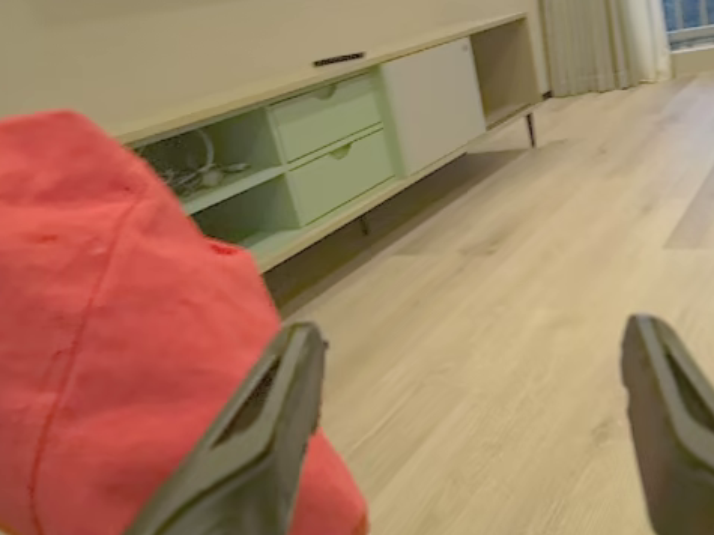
farther one between the spot at column 562, row 104 and the spot at column 214, row 188: spot at column 562, row 104
depth to the spot at column 608, row 181 (meters): 2.14
viewer distance to the spot at column 465, row 257 (meters): 1.84
deeper object, the spot at column 93, row 68 vs the spot at column 448, row 356: spot at column 93, row 68
straight-line distance the spot at column 93, row 68 to the spot at column 608, row 181 (meters): 1.40
